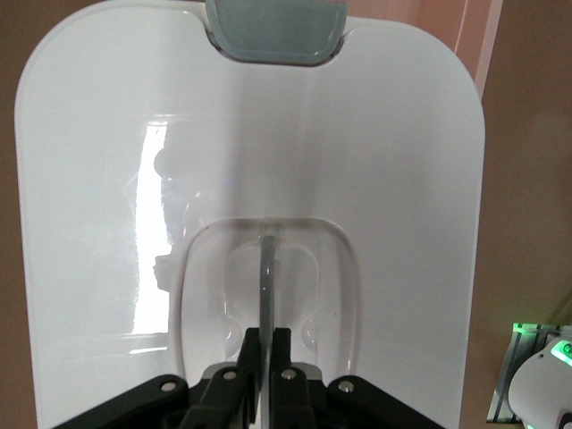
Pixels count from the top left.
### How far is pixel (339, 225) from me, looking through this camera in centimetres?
19.0 cm.

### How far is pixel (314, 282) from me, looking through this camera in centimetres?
19.6 cm.

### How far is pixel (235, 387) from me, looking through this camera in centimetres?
11.1 cm.

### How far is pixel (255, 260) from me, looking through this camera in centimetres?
18.7 cm.

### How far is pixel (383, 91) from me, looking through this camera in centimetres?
17.7 cm.

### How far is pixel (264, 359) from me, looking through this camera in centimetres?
14.4 cm.

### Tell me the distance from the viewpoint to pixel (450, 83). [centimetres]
Looks like 17.8 cm.

